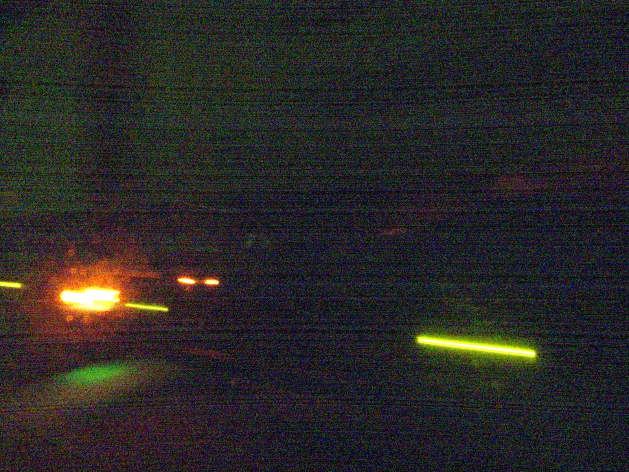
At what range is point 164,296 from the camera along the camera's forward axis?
162 inches

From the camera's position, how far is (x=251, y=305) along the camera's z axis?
3.04 m

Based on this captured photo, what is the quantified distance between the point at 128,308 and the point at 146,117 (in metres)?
1.79

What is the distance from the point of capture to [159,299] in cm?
392

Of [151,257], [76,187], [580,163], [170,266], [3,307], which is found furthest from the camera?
[3,307]

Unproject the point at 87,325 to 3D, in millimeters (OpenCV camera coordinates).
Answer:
(-2537, 958, 4141)

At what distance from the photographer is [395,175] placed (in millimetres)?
2096

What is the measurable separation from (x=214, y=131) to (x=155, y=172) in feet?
2.63

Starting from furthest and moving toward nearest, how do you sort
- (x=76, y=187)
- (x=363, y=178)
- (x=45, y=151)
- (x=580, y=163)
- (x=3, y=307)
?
(x=3, y=307) > (x=45, y=151) > (x=76, y=187) > (x=363, y=178) > (x=580, y=163)

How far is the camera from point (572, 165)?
5.62ft

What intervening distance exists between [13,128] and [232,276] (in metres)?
3.63

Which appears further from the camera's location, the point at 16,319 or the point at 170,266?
the point at 16,319

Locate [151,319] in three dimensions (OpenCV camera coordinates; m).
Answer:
(-1.63, 0.80, 3.74)

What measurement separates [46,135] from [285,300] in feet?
11.0

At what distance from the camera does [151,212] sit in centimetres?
330

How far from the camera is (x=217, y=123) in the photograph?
2.82m

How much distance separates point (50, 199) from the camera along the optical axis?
3.97m

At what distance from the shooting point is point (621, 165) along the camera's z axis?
1.65 metres

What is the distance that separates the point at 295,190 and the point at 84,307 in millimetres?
3126

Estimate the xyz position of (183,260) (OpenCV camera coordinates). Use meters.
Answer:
(-1.24, 0.23, 3.58)

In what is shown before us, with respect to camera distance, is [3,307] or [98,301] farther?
[3,307]

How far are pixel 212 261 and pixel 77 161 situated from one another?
1994mm

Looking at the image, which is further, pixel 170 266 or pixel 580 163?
pixel 170 266
